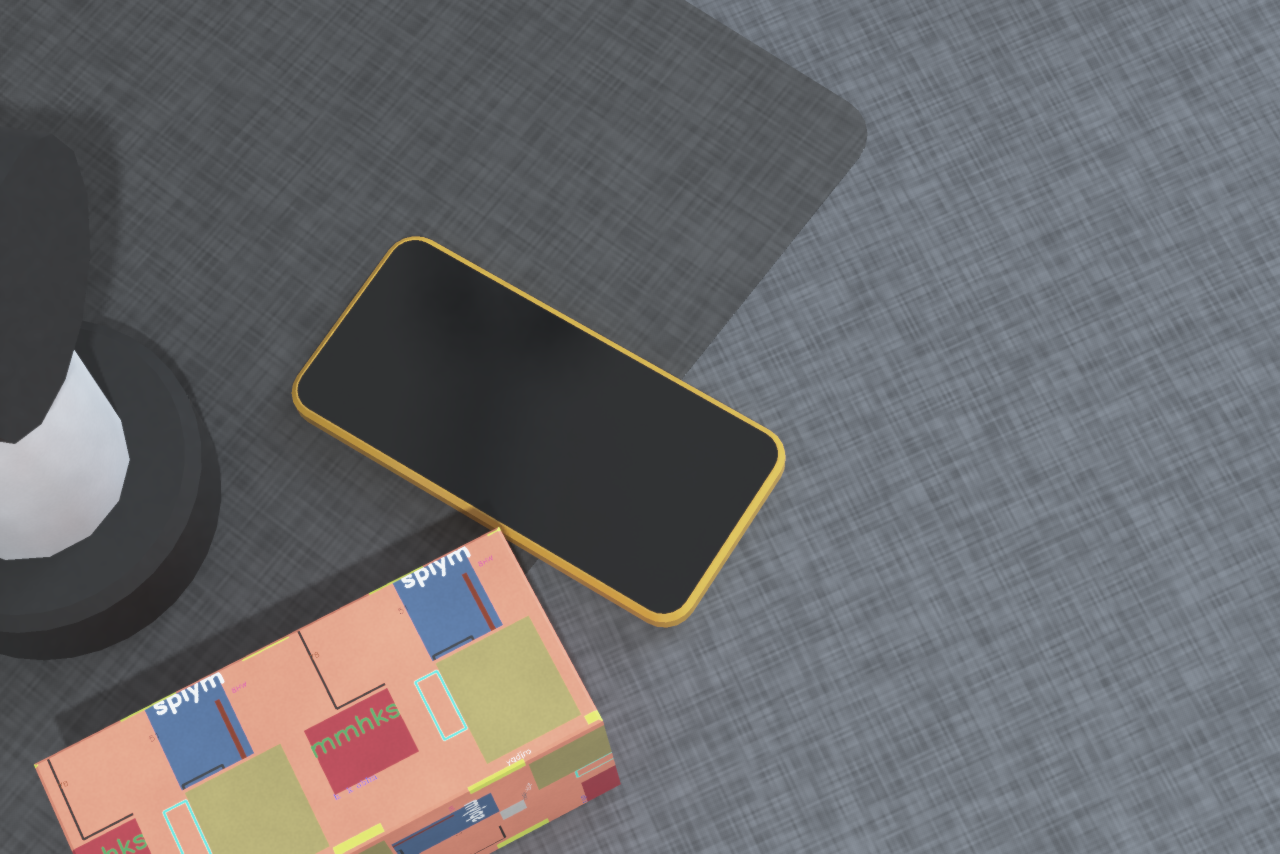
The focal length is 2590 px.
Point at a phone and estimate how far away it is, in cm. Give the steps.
Position in the image: (540, 430)
Endpoints: (344, 311), (737, 543)
Apparent span = √((737 - 344)² + (543 - 311)²) = 456 px
Real span ≈ 14.2 cm
Depth = focal length · real span / apparent span = 2590 · 14.2 / 456 = 80.7 cm
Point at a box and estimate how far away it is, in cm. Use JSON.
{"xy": [356, 733], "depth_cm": 67.9}
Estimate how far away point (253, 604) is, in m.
0.768
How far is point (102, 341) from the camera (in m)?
0.764
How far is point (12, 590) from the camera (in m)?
0.736
